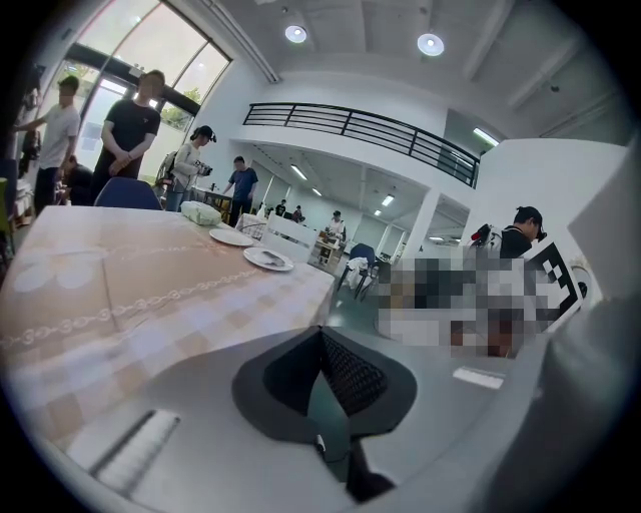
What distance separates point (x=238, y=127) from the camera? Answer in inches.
126.2 in
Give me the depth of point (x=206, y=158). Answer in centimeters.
291.8 cm
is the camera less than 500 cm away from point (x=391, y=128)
Yes
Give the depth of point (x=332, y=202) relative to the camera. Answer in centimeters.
507.8 cm
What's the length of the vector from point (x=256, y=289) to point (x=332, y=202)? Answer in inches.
203.3 in
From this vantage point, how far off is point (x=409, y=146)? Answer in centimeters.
248.6 cm
